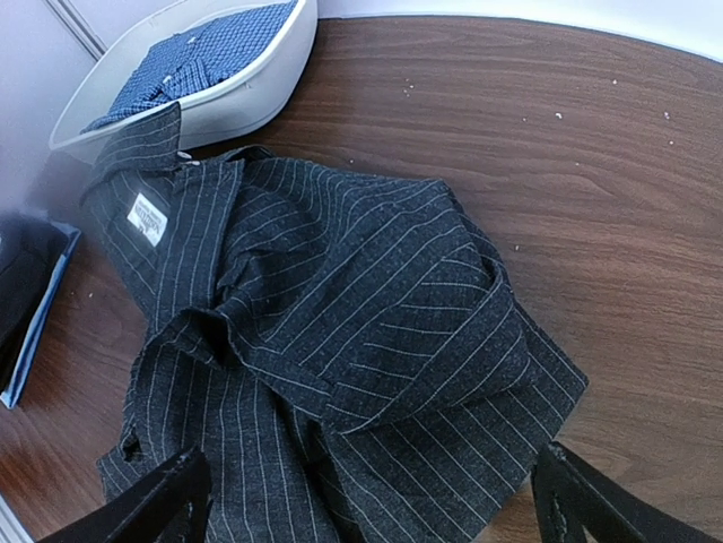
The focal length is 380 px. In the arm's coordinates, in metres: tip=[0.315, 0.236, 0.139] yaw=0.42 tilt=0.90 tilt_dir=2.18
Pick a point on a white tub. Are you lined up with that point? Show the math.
White tub: pixel (237, 106)
Going straight down, the gripper lands at: (420, 460)
Offset right in the picture ≈ -0.131 m
Offset up in the picture ≈ 0.270 m
Picture right, in the arm's axes = (cos(yaw), sin(yaw)) = (cos(0.42), sin(0.42)) = (0.913, 0.408)
Picture up, in the arm's axes = (-sin(yaw), cos(yaw)) = (-0.408, 0.913)
Move = offset right · picture right + offset up · picture up = -0.131 · (0.913, 0.408) + 0.270 · (-0.408, 0.913) = (-0.230, 0.193) m
Target = tip + move = (0.315, 0.236) + (-0.230, 0.193) = (0.085, 0.429) m
Distance to move = √((-0.230)² + 0.193²) = 0.300 m
Lined up (within 0.02 m)? 0.300 ≥ 0.02, so no
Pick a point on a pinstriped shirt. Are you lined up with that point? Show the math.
Pinstriped shirt: pixel (359, 376)
Going straight down, the gripper lands at: (420, 460)
Offset right in the picture ≈ -0.021 m
Offset up in the picture ≈ 0.040 m
Picture right, in the arm's axes = (cos(yaw), sin(yaw)) = (cos(0.42), sin(0.42)) = (0.913, 0.408)
Picture up, in the arm's axes = (-sin(yaw), cos(yaw)) = (-0.408, 0.913)
Move = offset right · picture right + offset up · picture up = -0.021 · (0.913, 0.408) + 0.040 · (-0.408, 0.913) = (-0.035, 0.028) m
Target = tip + move = (0.315, 0.236) + (-0.035, 0.028) = (0.280, 0.264) m
Distance to move = √((-0.035)² + 0.028²) = 0.045 m
Lined up (within 0.02 m)? 0.045 ≥ 0.02, so no
